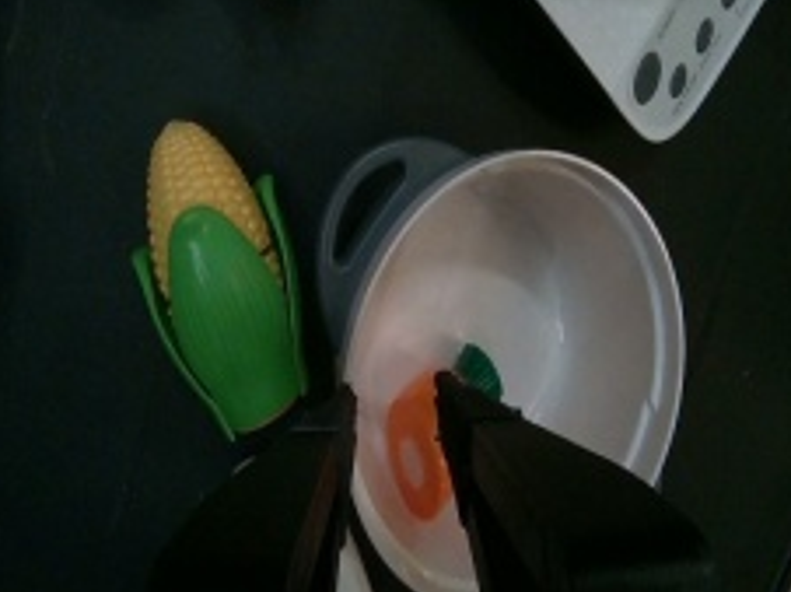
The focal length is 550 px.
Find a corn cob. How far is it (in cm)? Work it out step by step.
Pixel: (187, 166)
Edges: (149, 212), (252, 195)
Size in the image = sqrt((252 - 149)^2 + (212 - 195)^2) = 104 px
Real size: about 3.0 cm
Depth = focal length * real size / size in the image = 550 * 3.0 / 104 = 15.9 cm
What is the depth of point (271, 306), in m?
0.165
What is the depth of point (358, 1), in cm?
18.0
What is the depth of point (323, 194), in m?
0.191
